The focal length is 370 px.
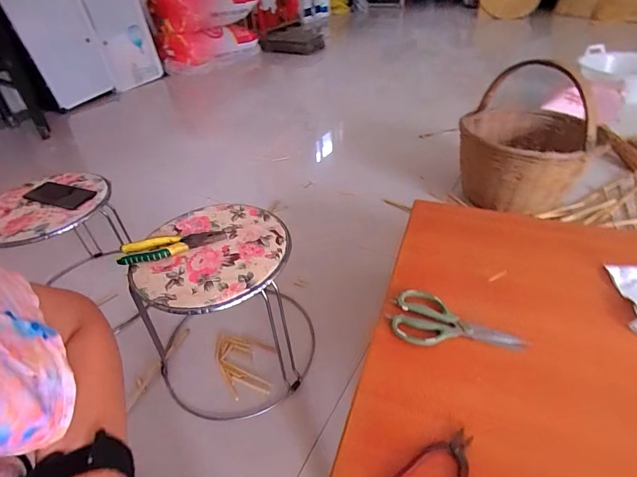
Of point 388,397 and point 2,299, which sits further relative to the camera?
point 388,397

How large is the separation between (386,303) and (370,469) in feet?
0.87

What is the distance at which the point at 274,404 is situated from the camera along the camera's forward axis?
0.76m

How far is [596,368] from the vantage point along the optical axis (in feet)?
1.72

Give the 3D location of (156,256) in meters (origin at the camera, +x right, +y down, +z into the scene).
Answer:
(-0.290, 0.032, 0.654)

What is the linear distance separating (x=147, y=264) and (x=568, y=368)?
0.69 meters

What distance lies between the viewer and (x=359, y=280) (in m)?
0.96

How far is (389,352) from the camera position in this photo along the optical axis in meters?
0.57

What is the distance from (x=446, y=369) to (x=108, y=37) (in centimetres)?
264.6

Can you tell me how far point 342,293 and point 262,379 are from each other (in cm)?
29.4

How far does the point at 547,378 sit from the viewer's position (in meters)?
0.53

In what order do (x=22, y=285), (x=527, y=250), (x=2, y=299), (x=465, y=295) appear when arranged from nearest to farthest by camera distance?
(x=2, y=299) → (x=22, y=285) → (x=465, y=295) → (x=527, y=250)

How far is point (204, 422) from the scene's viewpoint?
733 mm

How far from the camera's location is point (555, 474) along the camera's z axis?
1.419 ft

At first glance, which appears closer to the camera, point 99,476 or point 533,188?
point 99,476

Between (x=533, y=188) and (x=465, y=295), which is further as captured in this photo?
(x=533, y=188)

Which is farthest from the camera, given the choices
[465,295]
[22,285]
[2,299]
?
[465,295]

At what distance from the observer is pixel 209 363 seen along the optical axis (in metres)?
0.91

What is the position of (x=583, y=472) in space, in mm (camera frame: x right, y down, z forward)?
(311, 275, 432)

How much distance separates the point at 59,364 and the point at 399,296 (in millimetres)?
501

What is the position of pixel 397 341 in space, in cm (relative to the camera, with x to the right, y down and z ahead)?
(12.5, 16.4, 58.5)

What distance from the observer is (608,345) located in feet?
1.83

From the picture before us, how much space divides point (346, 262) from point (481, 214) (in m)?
0.37
